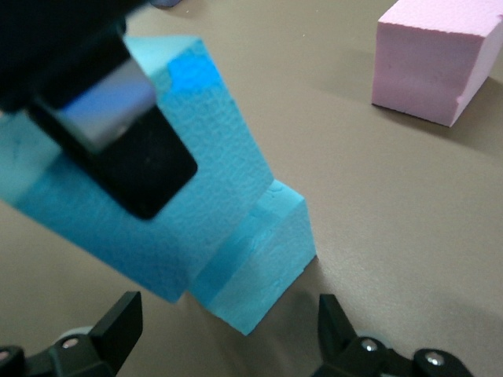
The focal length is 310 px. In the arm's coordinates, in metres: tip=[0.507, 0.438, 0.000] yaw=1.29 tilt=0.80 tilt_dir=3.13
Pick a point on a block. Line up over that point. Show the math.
Block: at (437, 49)
Going straight down, the gripper lands at: (233, 300)
Gap right in the picture ≈ 0.135 m
Gap up in the picture ≈ 0.119 m
Picture right, in the arm's axes = (cos(yaw), sin(yaw)) = (cos(1.29), sin(1.29)) = (0.277, 0.961)
Picture up, in the arm's axes = (-sin(yaw), cos(yaw)) = (-0.961, 0.277)
Move = gap right · picture right + gap up · picture up = 0.135 · (0.277, 0.961) + 0.119 · (-0.961, 0.277) = (-0.077, 0.163) m
New position = tip + move = (0.507, 0.438) + (-0.077, 0.163) = (0.430, 0.601) m
Distance to move = √((-0.077)² + 0.163²) = 0.180 m
Lined up before moving (within 0.02 m)? 0.180 ≥ 0.02, so no
